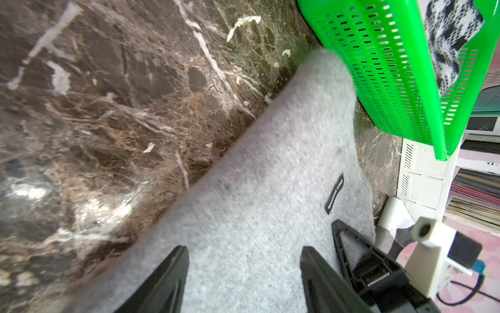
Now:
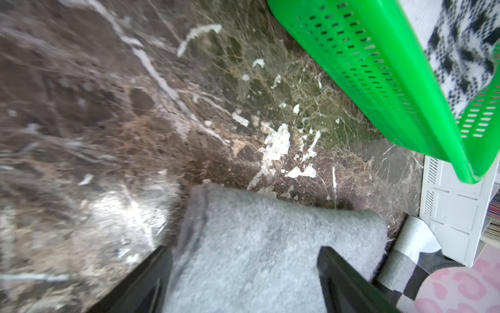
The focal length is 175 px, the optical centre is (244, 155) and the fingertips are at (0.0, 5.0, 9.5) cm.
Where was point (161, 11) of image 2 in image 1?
[216, 0]
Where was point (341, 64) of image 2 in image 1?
[354, 57]
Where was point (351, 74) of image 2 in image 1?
[361, 66]
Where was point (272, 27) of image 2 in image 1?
[297, 22]
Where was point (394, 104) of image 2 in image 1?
[393, 93]
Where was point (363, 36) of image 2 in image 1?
[380, 33]
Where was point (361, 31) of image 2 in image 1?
[379, 30]
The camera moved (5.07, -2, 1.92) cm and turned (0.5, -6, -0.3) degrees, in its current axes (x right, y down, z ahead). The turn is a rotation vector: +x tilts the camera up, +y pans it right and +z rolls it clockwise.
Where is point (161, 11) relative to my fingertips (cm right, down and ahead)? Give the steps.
Same point in image 1: (216, 0)
Lens distortion: small
Without the rotation = (216, 0) rotated by (-0.5, 6, 0.3) degrees = (235, 4)
Disparity in x = 235 - 161 = 74 px
Pixels from centre = 235 - 244 = -9 px
Depth = (focal length × move right - pixels from centre × move ahead) / disparity = (175 × 5.07 - (-9) × 1.92) / 74 = (887.25 - (-17.28)) / 74 = 904.53 / 74 = 12.2 cm
Right of the camera ≈ -5.8 cm
Down from the camera ≈ -9.4 cm
From the fingertips = (right, down, depth) - fingertips = (-5.8, -9.4, 12.2) - (0.0, 5.0, 9.5) = (-5.8, -14.4, 2.7) cm
Between the fingers? no
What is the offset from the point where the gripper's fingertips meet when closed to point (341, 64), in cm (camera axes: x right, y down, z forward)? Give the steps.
Same point in image 1: (354, 57)
Lens distortion: small
Without the rotation = (354, 57) rotated by (-0.5, 6, 0.3) degrees = (381, 52)
Disparity in x = 381 - 341 = 40 px
Pixels from centre = 381 - 244 = 137 px
Depth = (focal length × move right - pixels from centre × move ahead) / disparity = (175 × 5.07 - 137 × 1.92) / 40 = (887.25 - 263.04) / 40 = 624.21 / 40 = 15.6 cm
Right of the camera ≈ 8.6 cm
Down from the camera ≈ -7.7 cm
From the fingertips = (right, down, depth) - fingertips = (8.6, -7.7, 15.6) - (0.0, 5.0, 9.5) = (8.6, -12.7, 6.1) cm
Between the fingers? no
